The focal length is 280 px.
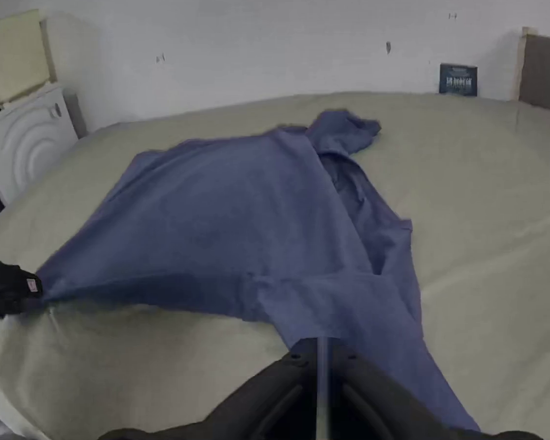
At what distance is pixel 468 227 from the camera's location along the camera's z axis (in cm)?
29.6

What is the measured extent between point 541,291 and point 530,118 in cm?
70.7

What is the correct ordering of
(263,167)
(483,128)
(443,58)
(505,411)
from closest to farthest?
(505,411), (263,167), (483,128), (443,58)

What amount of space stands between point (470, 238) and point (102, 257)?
502 millimetres

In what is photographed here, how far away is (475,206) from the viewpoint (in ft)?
1.059

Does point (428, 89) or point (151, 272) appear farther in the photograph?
point (428, 89)

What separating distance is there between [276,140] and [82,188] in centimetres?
52.6

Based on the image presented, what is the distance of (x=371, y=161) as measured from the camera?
0.469 m

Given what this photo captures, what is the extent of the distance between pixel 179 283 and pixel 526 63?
1324 mm

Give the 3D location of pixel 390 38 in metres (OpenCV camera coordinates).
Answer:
(0.419, -0.713, 0.860)

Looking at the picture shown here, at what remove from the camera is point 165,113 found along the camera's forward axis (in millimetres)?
1223

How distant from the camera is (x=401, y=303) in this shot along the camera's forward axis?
220 mm

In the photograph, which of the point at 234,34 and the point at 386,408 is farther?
the point at 234,34

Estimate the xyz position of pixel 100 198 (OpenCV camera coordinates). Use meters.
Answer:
(-0.395, -0.047, 0.552)

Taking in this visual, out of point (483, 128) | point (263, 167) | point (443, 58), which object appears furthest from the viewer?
point (443, 58)

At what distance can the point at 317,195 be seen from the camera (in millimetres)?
369

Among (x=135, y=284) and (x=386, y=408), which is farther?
(x=135, y=284)

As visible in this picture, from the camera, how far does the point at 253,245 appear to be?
336 millimetres

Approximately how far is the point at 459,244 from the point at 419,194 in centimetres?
11.4

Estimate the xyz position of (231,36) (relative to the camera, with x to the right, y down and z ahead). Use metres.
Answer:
(-0.206, -0.739, 0.968)

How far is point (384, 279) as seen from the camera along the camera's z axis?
0.240m

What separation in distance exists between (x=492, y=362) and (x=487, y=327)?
0.121ft

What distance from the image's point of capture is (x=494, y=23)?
682 millimetres
